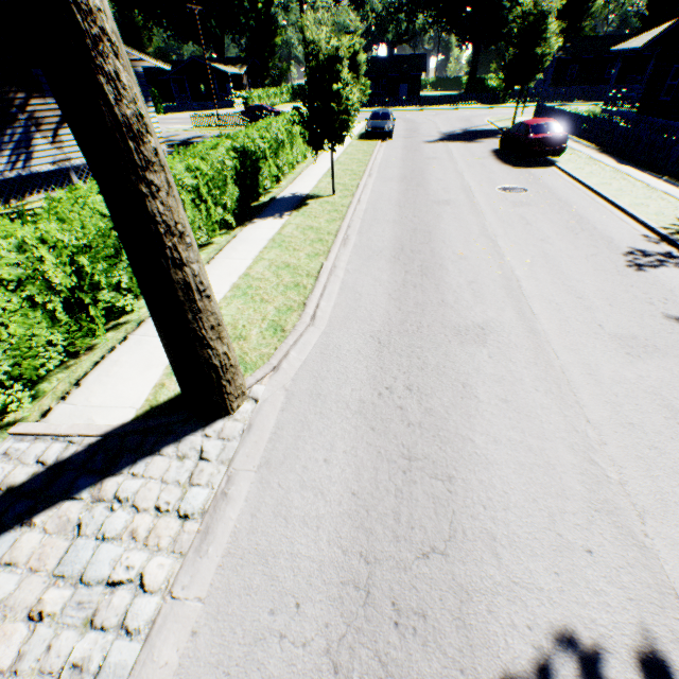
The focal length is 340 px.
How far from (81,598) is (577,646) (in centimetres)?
449

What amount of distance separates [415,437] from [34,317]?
5.90 m

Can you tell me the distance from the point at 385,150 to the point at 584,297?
18.1 m

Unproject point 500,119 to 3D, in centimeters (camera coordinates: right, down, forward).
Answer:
(1438, -1970, 3038)

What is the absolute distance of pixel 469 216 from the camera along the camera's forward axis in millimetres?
11188

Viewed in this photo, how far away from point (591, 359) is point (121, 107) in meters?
6.98

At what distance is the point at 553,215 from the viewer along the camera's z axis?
1098 cm

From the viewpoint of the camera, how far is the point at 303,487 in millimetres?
4047

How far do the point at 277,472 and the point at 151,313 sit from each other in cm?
242

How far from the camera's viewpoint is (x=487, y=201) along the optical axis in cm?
1244

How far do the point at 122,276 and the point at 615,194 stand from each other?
617 inches

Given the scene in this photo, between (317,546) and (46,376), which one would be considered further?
(46,376)

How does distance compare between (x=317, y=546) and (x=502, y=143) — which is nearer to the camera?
(x=317, y=546)

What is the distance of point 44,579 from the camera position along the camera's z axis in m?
3.36

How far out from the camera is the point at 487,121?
30203 mm

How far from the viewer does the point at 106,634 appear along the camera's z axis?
3020mm

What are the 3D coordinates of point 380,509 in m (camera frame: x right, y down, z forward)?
(0.46, 1.91, 3.81)

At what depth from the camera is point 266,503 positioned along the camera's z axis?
391cm

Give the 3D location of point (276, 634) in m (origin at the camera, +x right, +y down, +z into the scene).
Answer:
(-0.55, 2.59, 2.98)

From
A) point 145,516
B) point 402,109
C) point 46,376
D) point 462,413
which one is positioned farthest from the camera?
point 402,109

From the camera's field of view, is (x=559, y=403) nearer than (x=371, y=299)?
Yes

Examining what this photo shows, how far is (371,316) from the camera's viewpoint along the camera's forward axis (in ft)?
22.5

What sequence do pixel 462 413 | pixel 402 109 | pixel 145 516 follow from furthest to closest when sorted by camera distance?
pixel 402 109, pixel 462 413, pixel 145 516
